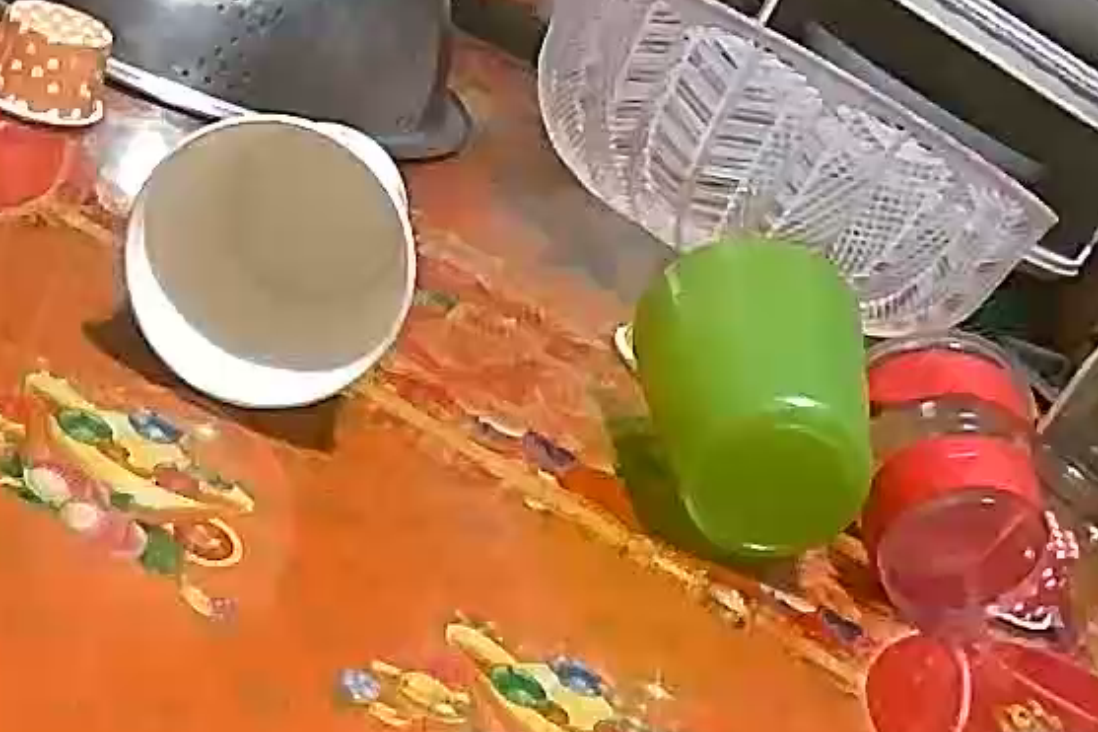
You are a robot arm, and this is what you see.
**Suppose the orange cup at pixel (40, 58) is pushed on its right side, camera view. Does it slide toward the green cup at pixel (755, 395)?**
No.

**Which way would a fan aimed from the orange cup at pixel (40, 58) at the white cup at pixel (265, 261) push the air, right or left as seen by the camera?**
Right.

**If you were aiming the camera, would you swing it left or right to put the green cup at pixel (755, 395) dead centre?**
Right.

